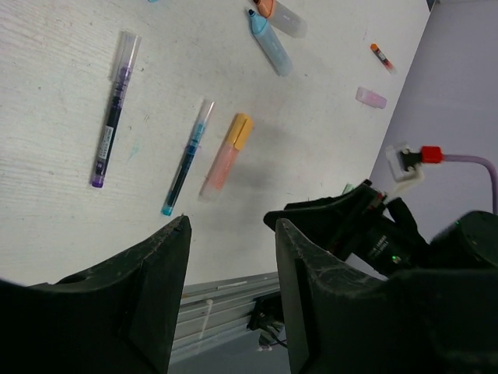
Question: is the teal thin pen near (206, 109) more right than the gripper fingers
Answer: No.

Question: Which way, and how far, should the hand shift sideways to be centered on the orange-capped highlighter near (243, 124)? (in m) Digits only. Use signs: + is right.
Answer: +0.004

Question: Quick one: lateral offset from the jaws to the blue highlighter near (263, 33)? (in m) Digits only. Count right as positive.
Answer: +0.027

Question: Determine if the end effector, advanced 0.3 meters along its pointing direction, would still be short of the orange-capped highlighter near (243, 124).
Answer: No.

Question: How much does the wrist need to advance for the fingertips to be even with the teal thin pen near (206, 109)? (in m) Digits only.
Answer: 0.214

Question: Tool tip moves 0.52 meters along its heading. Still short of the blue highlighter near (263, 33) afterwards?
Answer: No.

